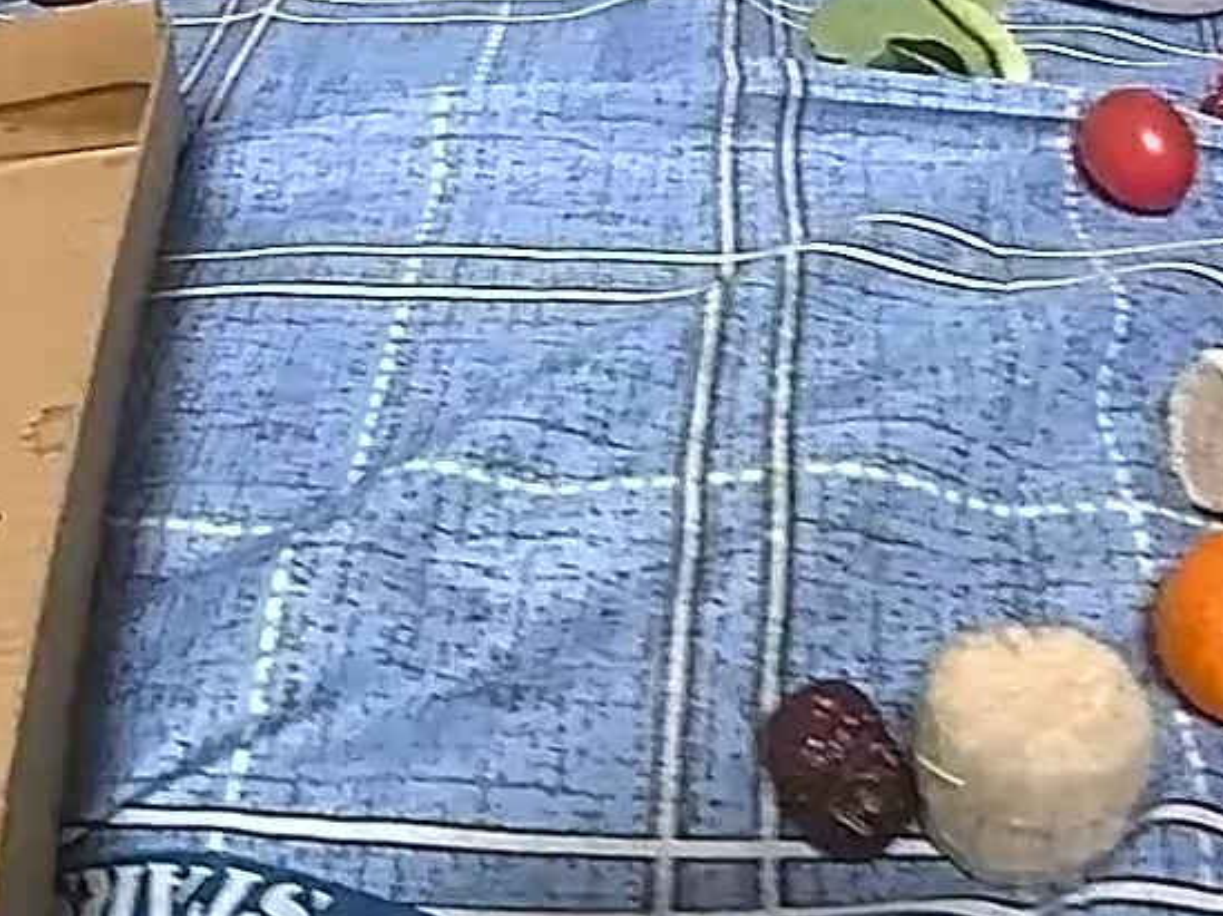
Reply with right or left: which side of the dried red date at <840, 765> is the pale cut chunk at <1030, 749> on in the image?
right
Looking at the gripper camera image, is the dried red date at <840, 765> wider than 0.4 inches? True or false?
true
